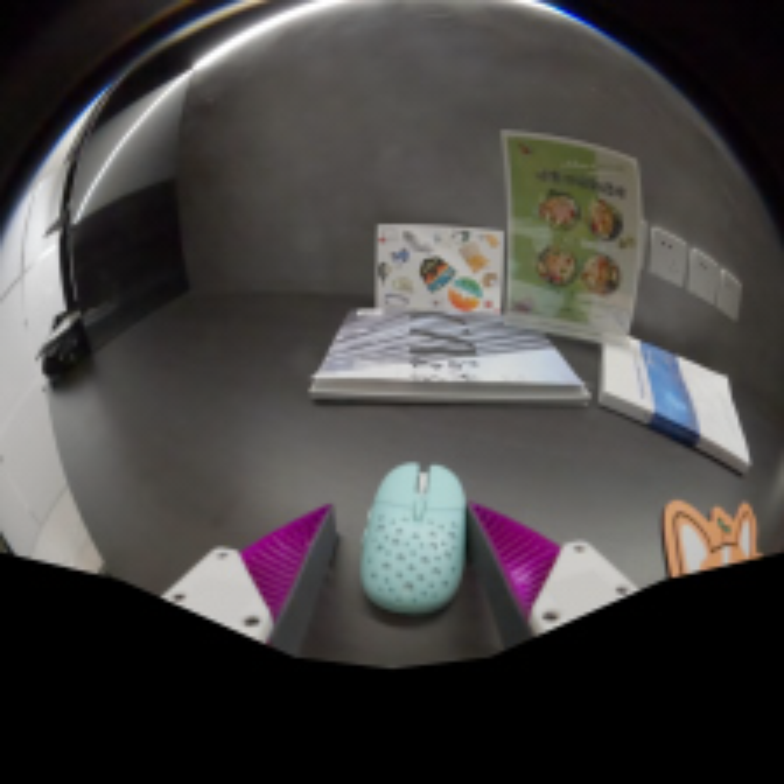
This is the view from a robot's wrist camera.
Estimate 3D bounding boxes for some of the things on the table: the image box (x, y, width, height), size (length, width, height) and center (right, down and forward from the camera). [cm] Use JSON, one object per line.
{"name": "mint green computer mouse", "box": [360, 462, 106, 150], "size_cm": [8.5, 5.2, 5.1], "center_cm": [1.3, 8.7, 15.9]}

